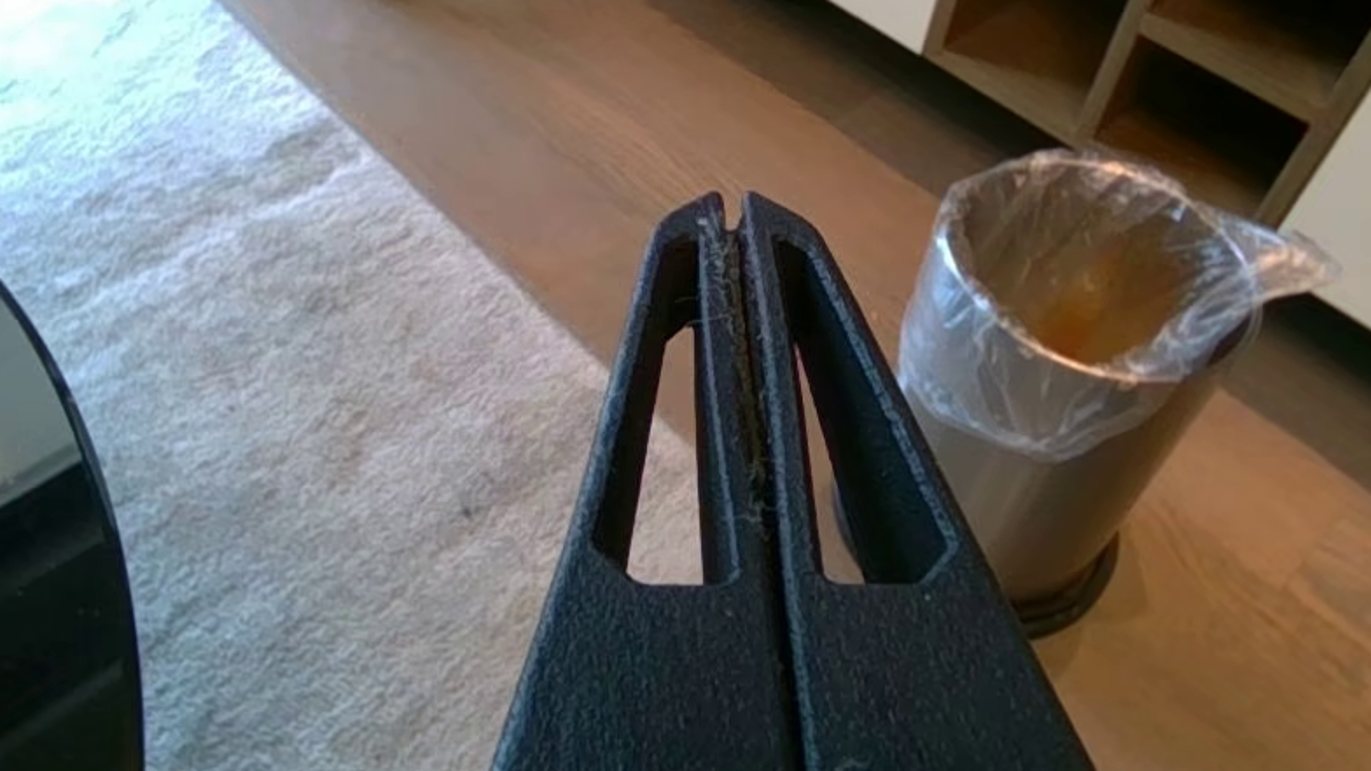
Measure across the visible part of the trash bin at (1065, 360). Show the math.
Real size ~ 18.8 cm
Opposite edges: (926, 258), (1174, 440)
Apparent size = sqrt((1174 - 926)**2 + (440 - 258)**2) = 308 px
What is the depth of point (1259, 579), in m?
0.927
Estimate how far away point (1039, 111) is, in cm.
112.6
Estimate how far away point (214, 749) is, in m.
0.794
